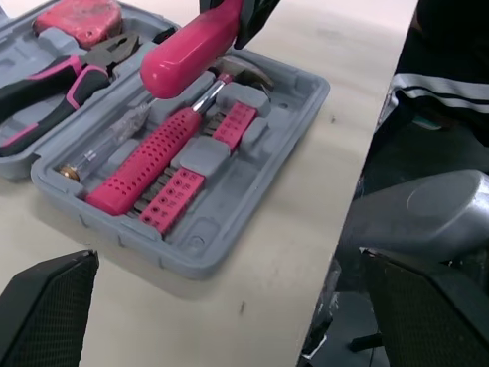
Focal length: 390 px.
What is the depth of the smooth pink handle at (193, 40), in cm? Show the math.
Real size ~ 2.2 cm
Edge pixels: (182, 28), (213, 62)
Size in the image = sqrt((213 - 182)**2 + (62 - 28)**2) = 46 px
Distance = focal length * real size / size in the image = 390 * 2.2 / 46 = 18.7 cm
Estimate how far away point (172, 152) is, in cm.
23.5
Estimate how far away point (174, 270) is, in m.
0.194
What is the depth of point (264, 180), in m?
0.221
